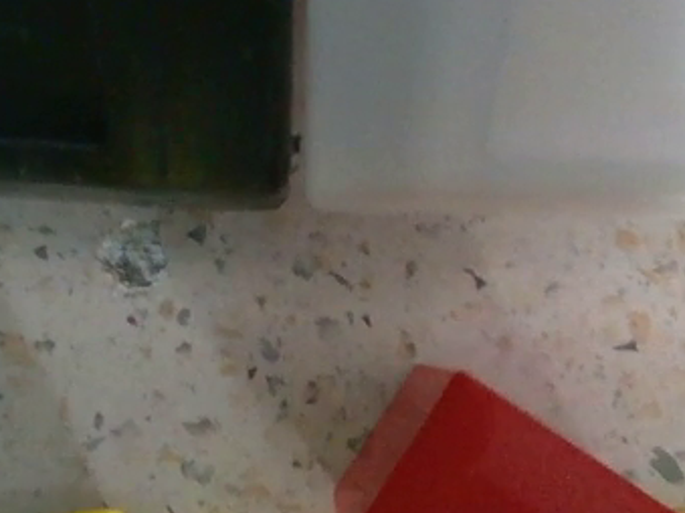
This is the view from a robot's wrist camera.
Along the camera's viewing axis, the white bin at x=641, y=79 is 64 millimetres out.
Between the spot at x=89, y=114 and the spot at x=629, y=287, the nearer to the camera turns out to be the spot at x=89, y=114.
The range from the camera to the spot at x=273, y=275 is 100 millimetres.
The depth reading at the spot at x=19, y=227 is 100 millimetres.
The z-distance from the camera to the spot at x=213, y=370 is 99 millimetres.
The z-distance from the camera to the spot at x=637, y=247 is 102 millimetres.
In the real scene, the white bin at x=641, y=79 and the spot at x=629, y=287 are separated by 44 millimetres, point to point.
